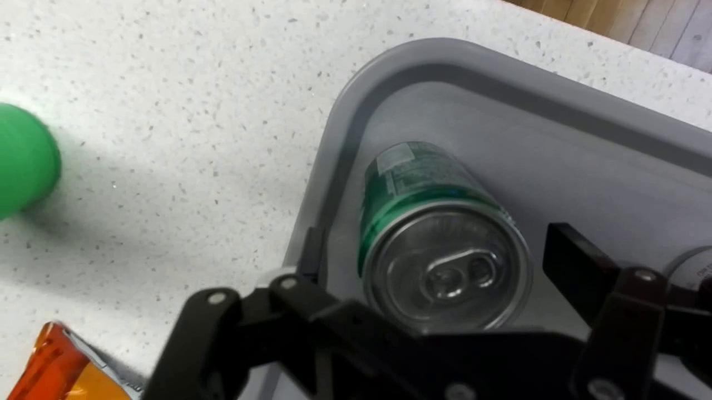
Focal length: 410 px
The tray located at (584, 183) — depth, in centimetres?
approx. 22.6 cm

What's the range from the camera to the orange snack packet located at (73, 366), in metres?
approx. 0.244 m

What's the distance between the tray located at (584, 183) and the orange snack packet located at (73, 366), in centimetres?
approx. 31.7 cm

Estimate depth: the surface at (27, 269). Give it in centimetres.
approx. 24.7 cm

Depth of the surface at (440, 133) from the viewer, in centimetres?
approx. 21.8 cm

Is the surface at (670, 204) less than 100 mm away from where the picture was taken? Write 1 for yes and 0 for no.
0

